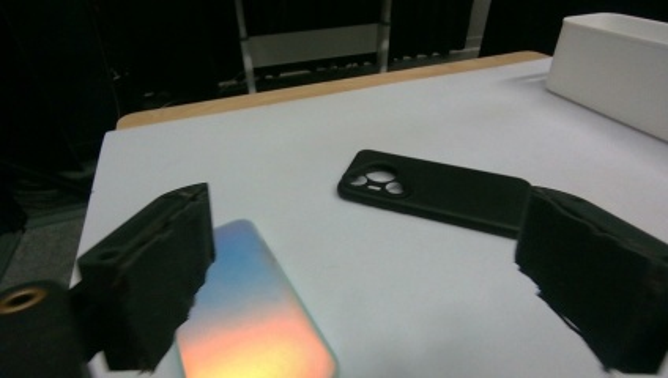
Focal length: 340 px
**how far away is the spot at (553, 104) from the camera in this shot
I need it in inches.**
18.2 in

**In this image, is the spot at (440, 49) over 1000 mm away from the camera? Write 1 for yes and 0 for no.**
1

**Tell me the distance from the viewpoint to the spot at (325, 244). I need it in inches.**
10.3 in

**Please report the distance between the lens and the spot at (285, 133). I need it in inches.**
15.9 in

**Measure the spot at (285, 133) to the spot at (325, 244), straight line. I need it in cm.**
18.6 cm

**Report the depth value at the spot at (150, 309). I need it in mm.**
67 mm

